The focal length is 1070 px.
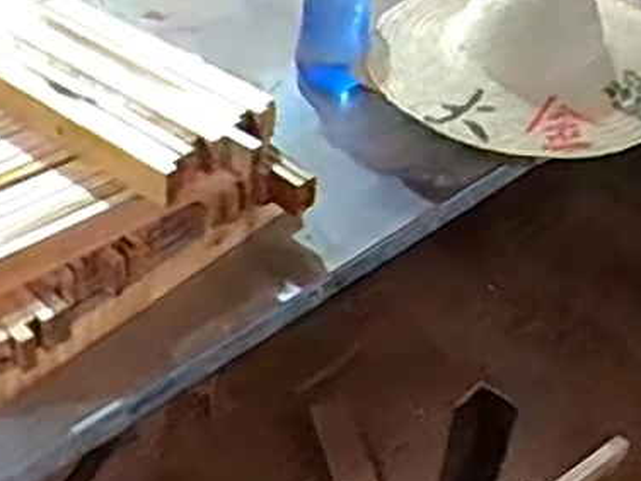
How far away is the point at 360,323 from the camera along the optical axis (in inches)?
72.10

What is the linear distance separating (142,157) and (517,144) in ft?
1.695

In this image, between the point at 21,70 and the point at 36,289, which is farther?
the point at 21,70

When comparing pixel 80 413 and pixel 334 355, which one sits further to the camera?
pixel 334 355

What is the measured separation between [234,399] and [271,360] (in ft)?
0.313

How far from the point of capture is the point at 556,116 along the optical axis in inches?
54.05

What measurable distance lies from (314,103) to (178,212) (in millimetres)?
456

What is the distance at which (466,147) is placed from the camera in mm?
1369

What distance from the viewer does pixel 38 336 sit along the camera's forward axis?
1045mm

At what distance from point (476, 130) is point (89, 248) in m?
0.522

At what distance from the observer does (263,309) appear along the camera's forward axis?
1.212 meters

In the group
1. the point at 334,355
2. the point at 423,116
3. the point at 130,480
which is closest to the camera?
the point at 423,116

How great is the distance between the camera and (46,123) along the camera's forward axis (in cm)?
115.7

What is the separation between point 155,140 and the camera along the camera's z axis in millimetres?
1115

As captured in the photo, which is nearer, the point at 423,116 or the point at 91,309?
the point at 91,309

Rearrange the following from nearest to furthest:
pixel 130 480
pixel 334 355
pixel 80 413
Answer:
1. pixel 80 413
2. pixel 130 480
3. pixel 334 355

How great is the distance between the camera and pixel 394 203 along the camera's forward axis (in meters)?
1.367

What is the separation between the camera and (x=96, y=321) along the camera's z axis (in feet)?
3.674

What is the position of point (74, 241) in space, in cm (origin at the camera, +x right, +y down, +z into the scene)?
(-25.7, 0.1, 110.0)

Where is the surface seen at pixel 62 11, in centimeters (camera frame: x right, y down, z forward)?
(-31.5, -28.0, 128.8)

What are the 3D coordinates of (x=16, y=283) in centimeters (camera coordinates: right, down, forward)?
(-30.4, 4.3, 104.8)

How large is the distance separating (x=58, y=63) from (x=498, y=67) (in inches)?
23.37

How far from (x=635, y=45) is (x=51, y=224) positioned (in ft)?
2.751
